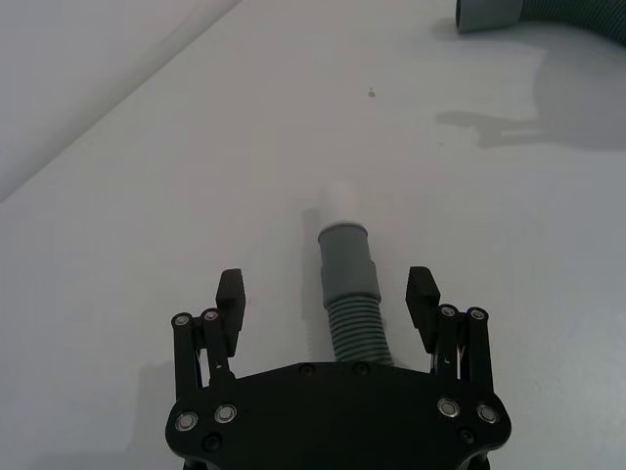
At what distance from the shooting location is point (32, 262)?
18.4 cm

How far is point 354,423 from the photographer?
9.6cm

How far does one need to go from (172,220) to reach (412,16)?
0.793 feet

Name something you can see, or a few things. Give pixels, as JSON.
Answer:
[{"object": "grey collar", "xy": [347, 258]}]

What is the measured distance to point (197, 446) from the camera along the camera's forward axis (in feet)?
0.30

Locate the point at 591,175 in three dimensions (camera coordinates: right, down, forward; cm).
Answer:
(15.5, -3.4, 21.2)

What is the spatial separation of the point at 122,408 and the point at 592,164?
266mm

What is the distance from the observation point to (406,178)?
0.21m

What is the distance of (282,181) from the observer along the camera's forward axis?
0.21m

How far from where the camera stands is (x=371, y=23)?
0.949 feet

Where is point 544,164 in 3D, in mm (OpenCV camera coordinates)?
(132, -41, 216)

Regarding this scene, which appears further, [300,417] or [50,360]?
[50,360]

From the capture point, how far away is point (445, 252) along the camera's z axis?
0.606ft

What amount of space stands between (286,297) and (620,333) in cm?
14.8

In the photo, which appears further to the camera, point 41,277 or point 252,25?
point 252,25

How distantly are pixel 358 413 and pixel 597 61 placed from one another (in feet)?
1.00

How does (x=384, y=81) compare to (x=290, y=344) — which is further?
(x=384, y=81)

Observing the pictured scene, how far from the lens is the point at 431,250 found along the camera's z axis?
185 millimetres
